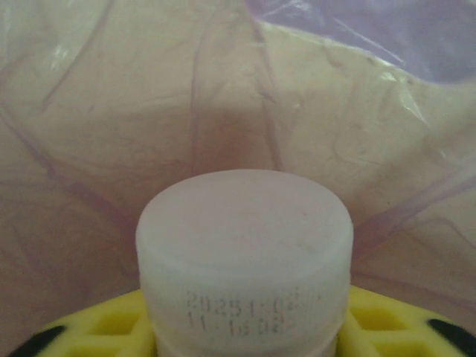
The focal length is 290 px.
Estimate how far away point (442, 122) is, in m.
0.11
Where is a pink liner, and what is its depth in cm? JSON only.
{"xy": [224, 97], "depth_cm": 13.8}
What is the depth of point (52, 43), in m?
0.09
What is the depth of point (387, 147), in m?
0.14
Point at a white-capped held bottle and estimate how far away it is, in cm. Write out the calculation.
Pixel: (245, 246)
Opposite edges: (138, 263), (350, 263)
Span in the image = 350 - 138 = 212 px
True span ≈ 4.5 cm
Depth = focal length × true span / span in the image = 290 × 4.5 / 212 = 6.2 cm
